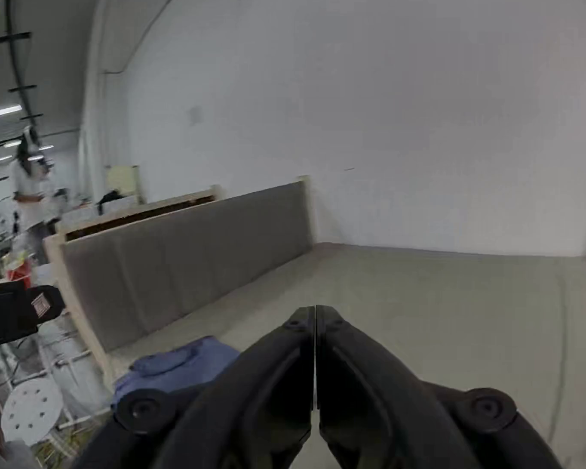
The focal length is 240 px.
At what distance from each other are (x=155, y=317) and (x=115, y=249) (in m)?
0.260

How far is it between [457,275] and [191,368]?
891mm

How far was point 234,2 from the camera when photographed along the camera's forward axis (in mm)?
1222

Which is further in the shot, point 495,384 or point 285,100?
point 285,100

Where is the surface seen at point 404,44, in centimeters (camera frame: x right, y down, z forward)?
(46.9, -80.6, 75.6)

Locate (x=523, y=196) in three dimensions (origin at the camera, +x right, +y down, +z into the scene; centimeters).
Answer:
(90.4, -12.4, 66.5)

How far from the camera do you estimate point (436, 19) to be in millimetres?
617

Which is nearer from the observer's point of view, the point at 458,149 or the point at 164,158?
the point at 458,149

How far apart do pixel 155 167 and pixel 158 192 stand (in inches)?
12.94

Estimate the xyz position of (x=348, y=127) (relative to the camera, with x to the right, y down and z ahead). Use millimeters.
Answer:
(261, -513, 1073)

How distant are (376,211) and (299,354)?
112.5 cm

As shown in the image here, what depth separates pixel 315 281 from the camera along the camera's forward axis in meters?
0.941

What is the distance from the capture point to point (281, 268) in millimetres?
1111

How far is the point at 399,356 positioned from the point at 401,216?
0.719 m

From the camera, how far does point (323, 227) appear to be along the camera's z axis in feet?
4.461

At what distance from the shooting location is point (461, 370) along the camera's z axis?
1.273ft

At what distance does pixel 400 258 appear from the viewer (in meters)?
0.985

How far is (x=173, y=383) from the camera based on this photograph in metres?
0.493

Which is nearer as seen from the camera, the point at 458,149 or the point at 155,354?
the point at 155,354

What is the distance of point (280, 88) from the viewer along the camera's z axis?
48.77 inches

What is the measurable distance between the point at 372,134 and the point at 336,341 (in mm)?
1106

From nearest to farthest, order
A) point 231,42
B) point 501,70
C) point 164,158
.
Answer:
1. point 501,70
2. point 231,42
3. point 164,158

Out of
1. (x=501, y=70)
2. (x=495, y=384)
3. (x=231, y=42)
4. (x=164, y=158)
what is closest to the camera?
(x=495, y=384)
